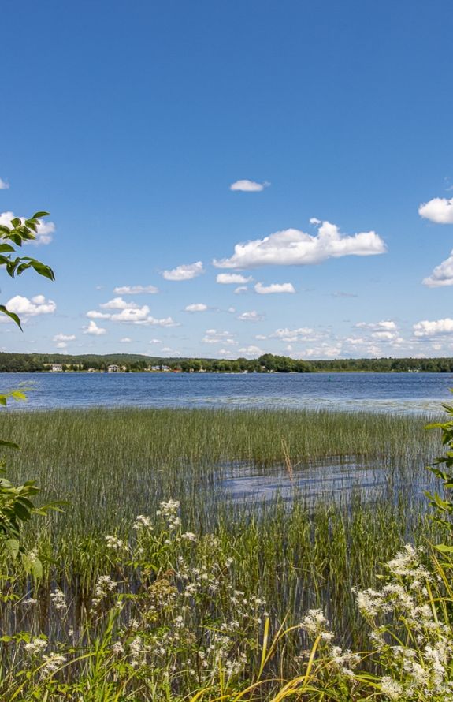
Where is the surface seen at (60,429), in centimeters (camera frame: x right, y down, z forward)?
(-659, 311, 2195)

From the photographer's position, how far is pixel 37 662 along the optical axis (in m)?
4.75

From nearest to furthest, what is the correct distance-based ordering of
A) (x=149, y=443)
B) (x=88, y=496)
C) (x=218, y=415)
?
1. (x=88, y=496)
2. (x=149, y=443)
3. (x=218, y=415)

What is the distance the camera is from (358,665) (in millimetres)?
5199

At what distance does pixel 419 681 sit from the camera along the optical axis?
258cm

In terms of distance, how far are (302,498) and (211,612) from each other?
5.46 meters

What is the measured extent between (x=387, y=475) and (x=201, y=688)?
1118 cm

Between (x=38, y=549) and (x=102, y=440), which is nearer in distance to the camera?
(x=38, y=549)

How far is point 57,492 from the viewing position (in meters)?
11.3

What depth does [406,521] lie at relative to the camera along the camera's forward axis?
909 cm

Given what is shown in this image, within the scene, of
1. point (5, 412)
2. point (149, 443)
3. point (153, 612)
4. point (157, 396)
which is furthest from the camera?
point (157, 396)

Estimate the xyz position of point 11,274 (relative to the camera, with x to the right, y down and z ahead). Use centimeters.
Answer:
(-97, -35, 249)

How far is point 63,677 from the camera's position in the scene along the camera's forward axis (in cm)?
488

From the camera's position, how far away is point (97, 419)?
25406 millimetres

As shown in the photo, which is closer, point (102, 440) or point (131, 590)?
point (131, 590)

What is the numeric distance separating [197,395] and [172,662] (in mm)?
57202

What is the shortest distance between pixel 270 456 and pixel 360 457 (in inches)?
112

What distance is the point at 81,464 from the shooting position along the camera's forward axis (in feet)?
50.5

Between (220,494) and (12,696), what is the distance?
8.46 m

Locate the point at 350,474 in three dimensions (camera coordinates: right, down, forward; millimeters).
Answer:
(3203, 3192, 14336)

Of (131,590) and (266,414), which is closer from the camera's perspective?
(131,590)

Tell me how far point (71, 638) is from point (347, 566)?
3.65 metres

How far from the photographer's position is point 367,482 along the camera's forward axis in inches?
521
